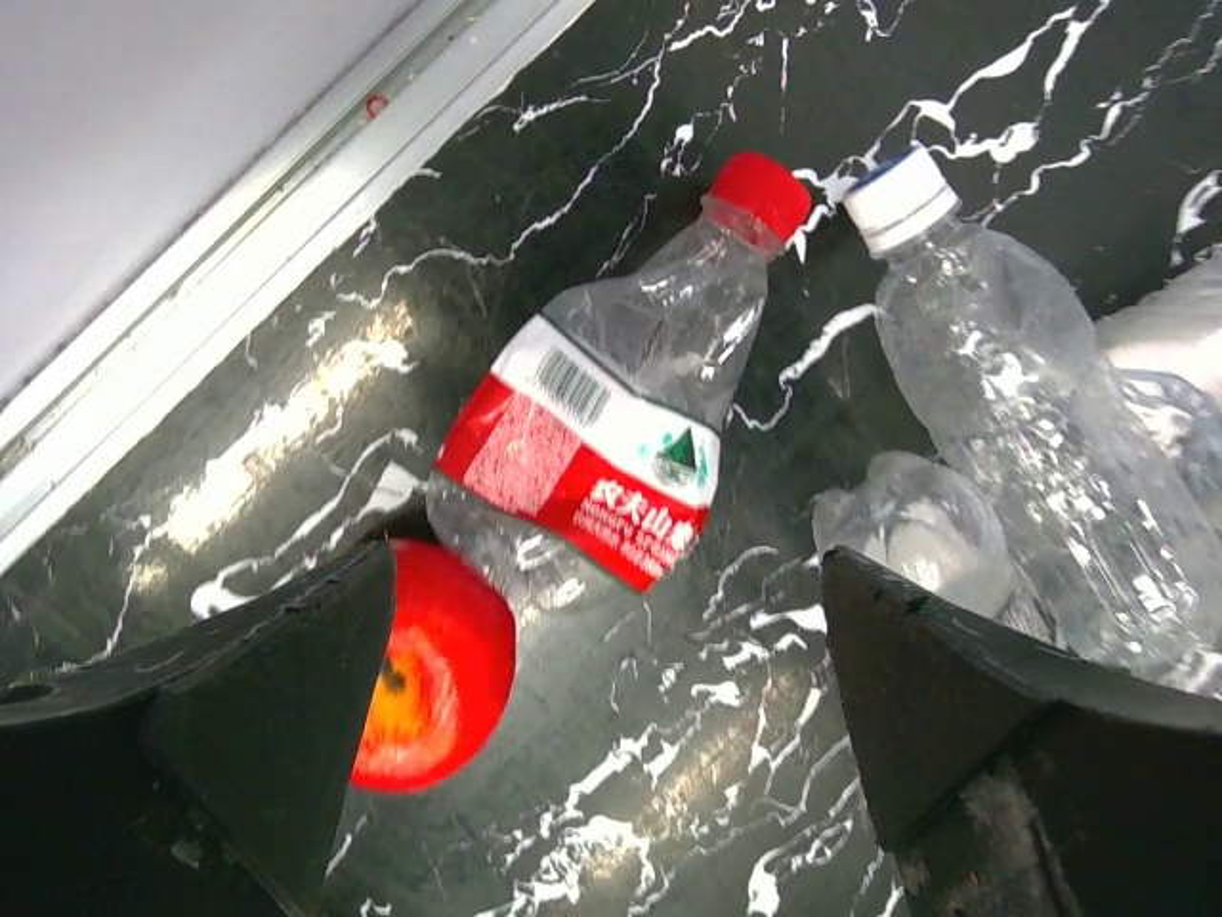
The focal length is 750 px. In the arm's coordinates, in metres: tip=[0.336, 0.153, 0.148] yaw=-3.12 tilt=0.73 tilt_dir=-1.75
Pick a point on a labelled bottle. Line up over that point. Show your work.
Labelled bottle: at (575, 476)
Going straight down, the gripper lands at: (553, 475)
Error right in the picture: about 0.007 m
Error up in the picture: about 0.000 m
Picture right, in the arm's axes = (cos(yaw), sin(yaw)) = (cos(-3.12), sin(-3.12)) = (-1.000, -0.022)
Picture up, in the arm's axes = (-sin(yaw), cos(yaw)) = (0.022, -1.000)
Move = error right * picture right + error up * picture up = 0.007 * (-1.000, -0.022) + 0.000 * (0.022, -1.000) = (-0.007, 0.000) m
New position = tip + move = (0.336, 0.153) + (-0.007, 0.000) = (0.329, 0.153) m
Length of the move = sqrt((-0.007)^2 + 0.000^2) = 0.007 m
Lined up before the move (within 0.02 m)? 0.007 < 0.02, so yes
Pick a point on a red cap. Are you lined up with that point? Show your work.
Red cap: at (753, 182)
Going straight down, the gripper lands at: (553, 475)
Error right in the picture: about 0.062 m
Error up in the picture: about 0.095 m
Picture right, in the arm's axes = (cos(yaw), sin(yaw)) = (cos(-3.12), sin(-3.12)) = (-1.000, -0.022)
Picture up, in the arm's axes = (-sin(yaw), cos(yaw)) = (0.022, -1.000)
Move = error right * picture right + error up * picture up = 0.062 * (-1.000, -0.022) + 0.095 * (0.022, -1.000) = (-0.060, -0.096) m
New position = tip + move = (0.336, 0.153) + (-0.060, -0.096) = (0.276, 0.057) m
Length of the move = sqrt((-0.060)^2 + (-0.096)^2) = 0.113 m
Lined up (within 0.02 m)? 0.113 >= 0.02, so no
